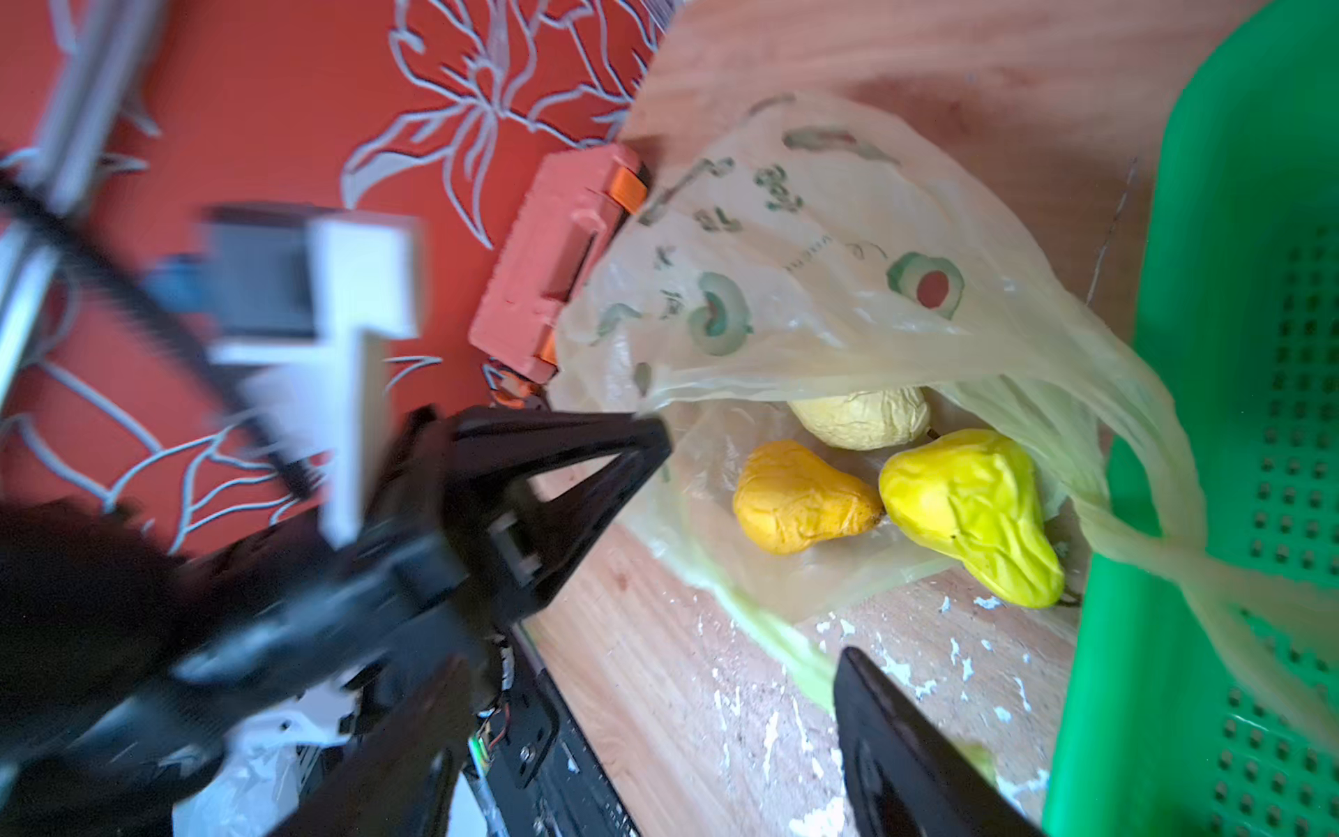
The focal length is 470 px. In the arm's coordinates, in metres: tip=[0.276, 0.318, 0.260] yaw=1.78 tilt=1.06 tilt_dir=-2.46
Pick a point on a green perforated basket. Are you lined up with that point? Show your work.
Green perforated basket: at (1174, 757)
Going straight down, the gripper lands at: (928, 650)
Error right in the image ≈ 0.086 m
Error up in the image ≈ -0.036 m
Image right, in the arm's axes = (cos(yaw), sin(yaw)) = (cos(1.78), sin(1.78)) = (-0.208, 0.978)
Image up, in the arm's axes = (-sin(yaw), cos(yaw)) = (-0.978, -0.208)
Move = error right × image right + error up × image up = 0.086 × (-0.208, 0.978) + (-0.036) × (-0.978, -0.208) = (0.017, 0.092) m
New position = tip + move = (0.276, 0.318) + (0.017, 0.092) = (0.293, 0.410) m
Distance to move = √(0.017² + 0.092²) = 0.094 m
Lined up (within 0.02 m)? 0.094 ≥ 0.02, so no
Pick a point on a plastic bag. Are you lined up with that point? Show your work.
Plastic bag: at (825, 266)
Going straight down, the gripper lands at: (928, 650)
Error right in the image ≈ 0.019 m (as if seen from straight overhead; perspective puts the point's pixel left of the landing spot)
Error up in the image ≈ 0.151 m
Image right, in the arm's axes = (cos(yaw), sin(yaw)) = (cos(1.78), sin(1.78)) = (-0.208, 0.978)
Image up, in the arm's axes = (-sin(yaw), cos(yaw)) = (-0.978, -0.208)
Move = error right × image right + error up × image up = 0.019 × (-0.208, 0.978) + 0.151 × (-0.978, -0.208) = (-0.152, -0.013) m
New position = tip + move = (0.276, 0.318) + (-0.152, -0.013) = (0.124, 0.305) m
Distance to move = √((-0.152)² + (-0.013)²) = 0.153 m
Lined up (within 0.02 m)? 0.153 ≥ 0.02, so no
